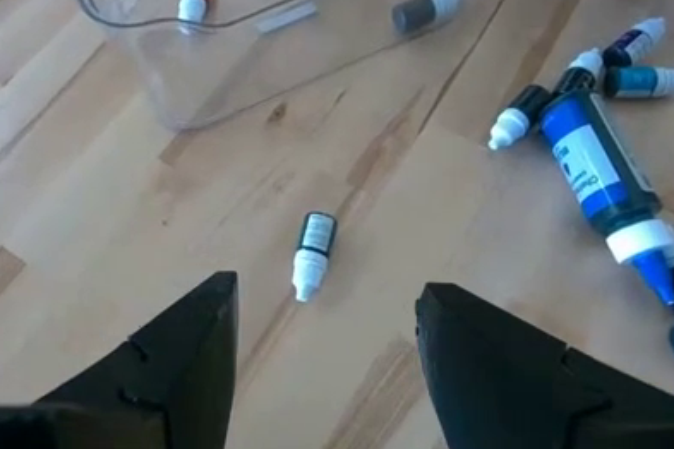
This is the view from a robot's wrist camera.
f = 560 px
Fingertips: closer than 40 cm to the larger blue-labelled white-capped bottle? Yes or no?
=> yes
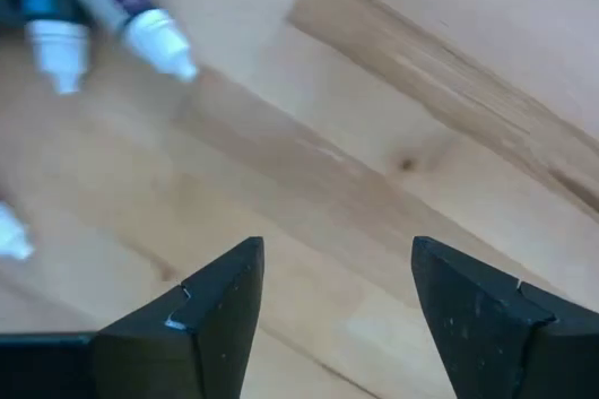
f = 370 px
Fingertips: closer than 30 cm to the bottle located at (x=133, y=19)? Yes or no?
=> yes
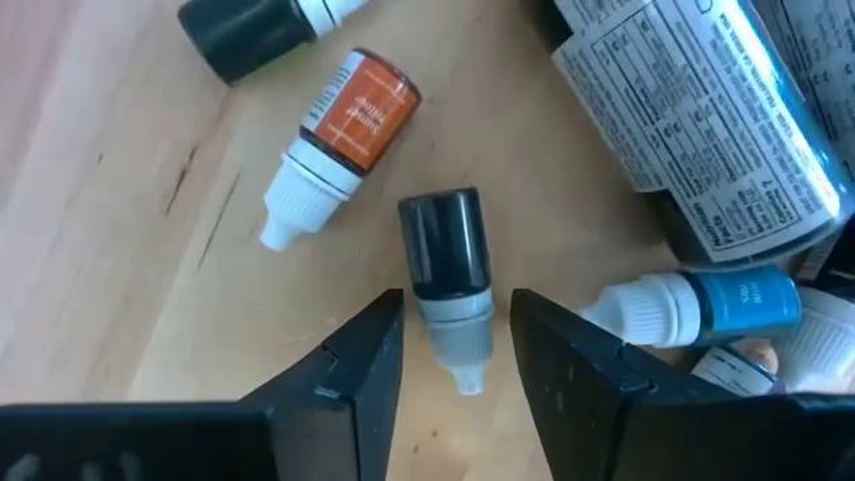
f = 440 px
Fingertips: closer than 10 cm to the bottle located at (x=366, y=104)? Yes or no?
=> yes
